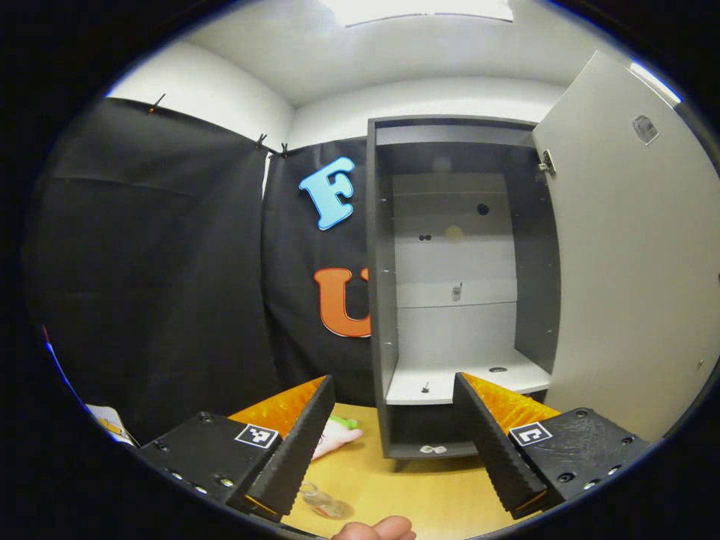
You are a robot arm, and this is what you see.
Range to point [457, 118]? roughly 32.4 centimeters
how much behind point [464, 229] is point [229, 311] roughly 23.7 centimeters
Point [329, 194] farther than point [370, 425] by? roughly 25.2 centimeters
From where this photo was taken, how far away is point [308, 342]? roughly 86.1 centimeters
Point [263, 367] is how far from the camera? roughly 87.0 centimeters
